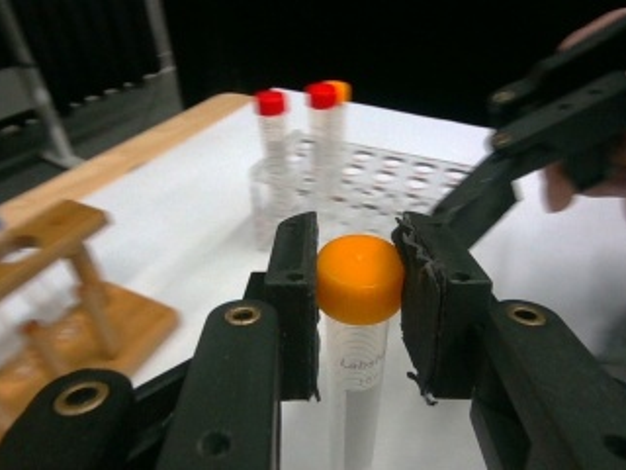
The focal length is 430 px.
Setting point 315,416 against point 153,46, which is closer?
point 315,416

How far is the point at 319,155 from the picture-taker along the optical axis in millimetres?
314

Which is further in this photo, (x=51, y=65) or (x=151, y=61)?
(x=151, y=61)

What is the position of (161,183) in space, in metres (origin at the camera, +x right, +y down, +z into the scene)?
(-0.155, -0.053, 0.438)

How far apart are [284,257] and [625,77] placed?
141 mm

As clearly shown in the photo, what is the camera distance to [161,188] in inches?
16.87

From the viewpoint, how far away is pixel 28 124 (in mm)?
1998

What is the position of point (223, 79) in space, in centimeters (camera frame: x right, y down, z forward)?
(-31.6, -55.5, 151.9)

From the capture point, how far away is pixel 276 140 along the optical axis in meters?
0.291

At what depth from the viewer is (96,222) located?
9.59 inches

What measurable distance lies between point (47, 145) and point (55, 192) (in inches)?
64.64

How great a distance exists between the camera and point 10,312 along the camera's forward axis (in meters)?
0.302

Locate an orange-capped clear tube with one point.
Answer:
(358,281)

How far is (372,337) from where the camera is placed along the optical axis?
9.3cm

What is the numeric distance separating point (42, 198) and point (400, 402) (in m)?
0.421

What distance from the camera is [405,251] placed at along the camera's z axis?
0.279 ft

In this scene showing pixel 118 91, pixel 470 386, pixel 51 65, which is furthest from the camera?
pixel 118 91

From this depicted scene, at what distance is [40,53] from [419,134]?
208.2 centimetres
